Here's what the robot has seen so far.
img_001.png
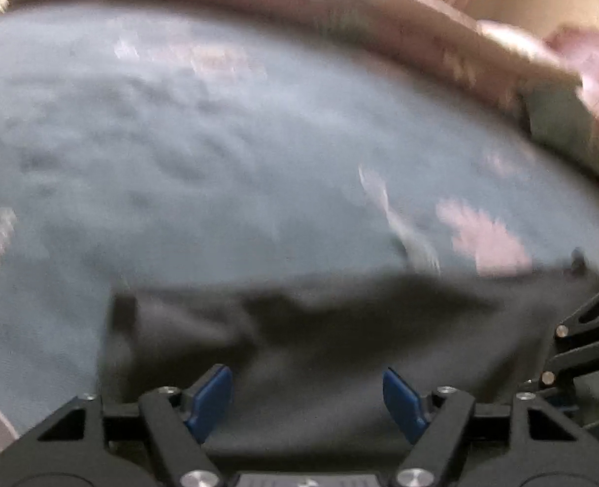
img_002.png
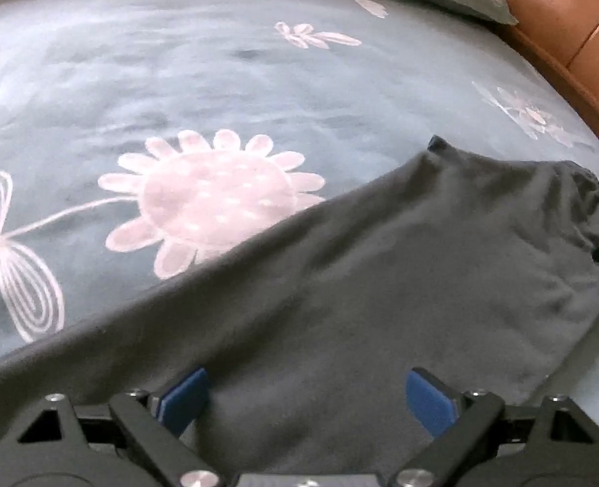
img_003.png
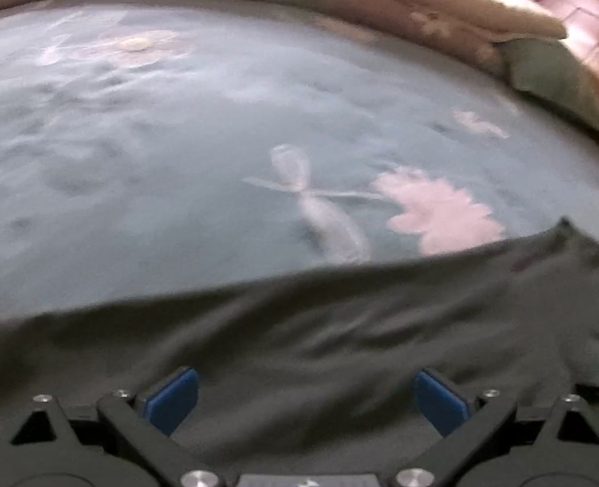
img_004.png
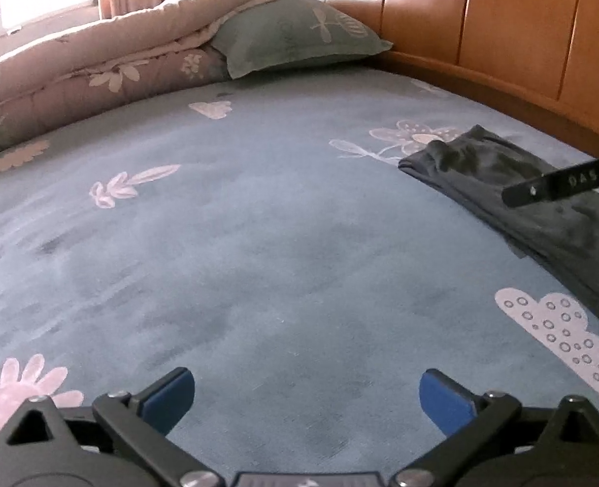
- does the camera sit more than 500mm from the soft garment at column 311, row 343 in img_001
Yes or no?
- No
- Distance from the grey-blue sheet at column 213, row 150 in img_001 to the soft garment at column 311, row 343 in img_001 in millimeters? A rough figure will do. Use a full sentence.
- The segment joining the soft garment at column 311, row 343 in img_001 and the grey-blue sheet at column 213, row 150 in img_001 has a length of 199mm.
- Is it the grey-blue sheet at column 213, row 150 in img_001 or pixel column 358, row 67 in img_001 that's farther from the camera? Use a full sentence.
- Of the two, the grey-blue sheet at column 213, row 150 in img_001 and pixel column 358, row 67 in img_001, the farther is pixel column 358, row 67 in img_001.
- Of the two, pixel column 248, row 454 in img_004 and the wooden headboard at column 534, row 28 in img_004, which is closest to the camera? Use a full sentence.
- Of pixel column 248, row 454 in img_004 and the wooden headboard at column 534, row 28 in img_004, the one in front from the camera's view is pixel column 248, row 454 in img_004.
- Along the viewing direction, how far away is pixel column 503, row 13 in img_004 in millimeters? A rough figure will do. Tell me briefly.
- The depth of pixel column 503, row 13 in img_004 is 569mm.
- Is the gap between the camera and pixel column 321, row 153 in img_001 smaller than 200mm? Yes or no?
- No
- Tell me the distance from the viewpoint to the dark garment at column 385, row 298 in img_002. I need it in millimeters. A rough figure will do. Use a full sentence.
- The dark garment at column 385, row 298 in img_002 appears at a camera distance of 199mm.
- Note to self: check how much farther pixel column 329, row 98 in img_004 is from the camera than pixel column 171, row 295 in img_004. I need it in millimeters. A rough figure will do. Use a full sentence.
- The camera's distance to pixel column 329, row 98 in img_004 is greater than its distance to pixel column 171, row 295 in img_004 by 395mm.
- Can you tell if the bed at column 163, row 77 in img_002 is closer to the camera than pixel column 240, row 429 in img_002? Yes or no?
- No
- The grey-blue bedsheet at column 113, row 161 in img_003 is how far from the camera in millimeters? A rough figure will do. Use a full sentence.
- The distance between the lens and the grey-blue bedsheet at column 113, row 161 in img_003 is 268mm.
